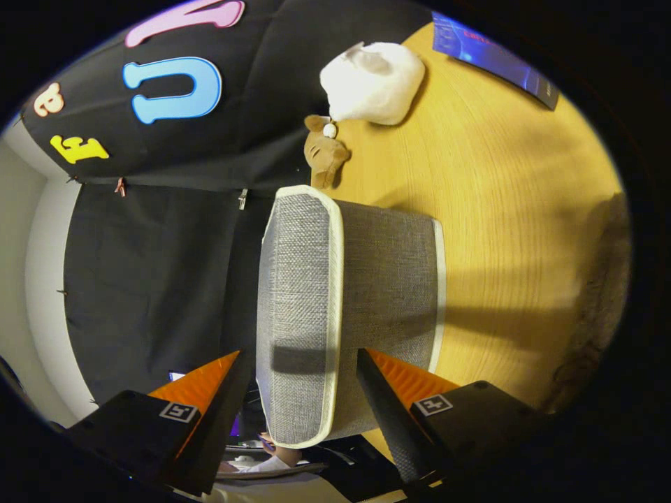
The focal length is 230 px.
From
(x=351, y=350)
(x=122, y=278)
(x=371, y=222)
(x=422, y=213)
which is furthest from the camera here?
(x=122, y=278)

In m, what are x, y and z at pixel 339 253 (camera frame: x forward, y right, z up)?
(0.143, 0.002, -0.002)

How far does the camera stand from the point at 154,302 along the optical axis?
85.2 cm

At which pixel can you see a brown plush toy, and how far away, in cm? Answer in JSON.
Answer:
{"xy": [325, 155], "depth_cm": 45.9}

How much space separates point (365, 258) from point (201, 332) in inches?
41.75

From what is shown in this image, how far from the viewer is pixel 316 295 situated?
5.56 inches

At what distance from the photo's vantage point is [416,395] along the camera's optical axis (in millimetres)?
81

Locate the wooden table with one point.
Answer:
(513, 209)

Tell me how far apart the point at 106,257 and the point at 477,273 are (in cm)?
152.9

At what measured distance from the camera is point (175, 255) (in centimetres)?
91.2

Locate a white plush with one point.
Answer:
(373, 82)

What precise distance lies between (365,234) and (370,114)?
0.210 m

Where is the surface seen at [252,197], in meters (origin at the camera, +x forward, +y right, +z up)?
(1.015, -0.387, 0.301)

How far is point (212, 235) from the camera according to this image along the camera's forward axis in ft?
3.163

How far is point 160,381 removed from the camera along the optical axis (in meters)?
0.777

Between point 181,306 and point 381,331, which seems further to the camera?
point 181,306

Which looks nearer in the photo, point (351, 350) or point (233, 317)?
point (351, 350)

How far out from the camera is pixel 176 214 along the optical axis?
93.6 centimetres

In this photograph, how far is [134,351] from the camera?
0.765 meters

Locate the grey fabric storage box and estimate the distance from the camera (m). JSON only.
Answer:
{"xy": [339, 308], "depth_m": 0.138}

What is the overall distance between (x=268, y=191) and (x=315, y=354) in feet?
3.279
